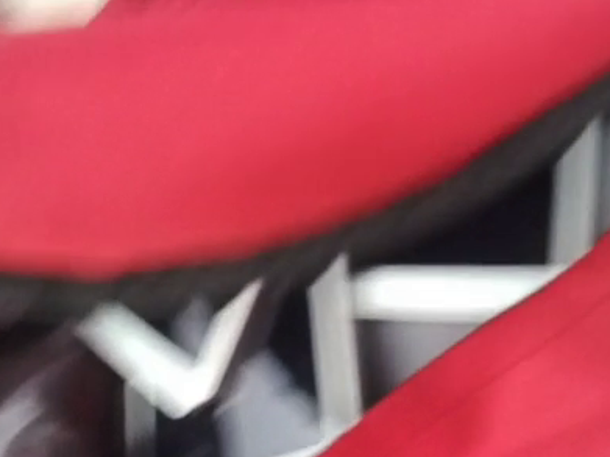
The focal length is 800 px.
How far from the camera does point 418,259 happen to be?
0.272 m

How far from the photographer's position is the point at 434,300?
0.265 meters

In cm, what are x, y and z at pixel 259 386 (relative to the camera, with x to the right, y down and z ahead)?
(-1.7, 5.7, 28.8)

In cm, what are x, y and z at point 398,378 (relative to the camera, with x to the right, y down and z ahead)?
(3.1, 5.0, 26.4)

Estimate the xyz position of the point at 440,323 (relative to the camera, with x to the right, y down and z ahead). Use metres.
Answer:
(0.045, 0.032, 0.261)

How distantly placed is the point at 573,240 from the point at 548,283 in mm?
21

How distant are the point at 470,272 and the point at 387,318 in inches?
1.31

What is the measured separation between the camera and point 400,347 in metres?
0.267

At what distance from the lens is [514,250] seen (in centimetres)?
25.3

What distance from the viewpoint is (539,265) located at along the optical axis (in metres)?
0.247

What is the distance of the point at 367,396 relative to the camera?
268mm

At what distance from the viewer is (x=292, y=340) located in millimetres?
286

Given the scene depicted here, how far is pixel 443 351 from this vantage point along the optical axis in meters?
0.257

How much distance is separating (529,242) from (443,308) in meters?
0.036

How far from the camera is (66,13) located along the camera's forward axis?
0.523m
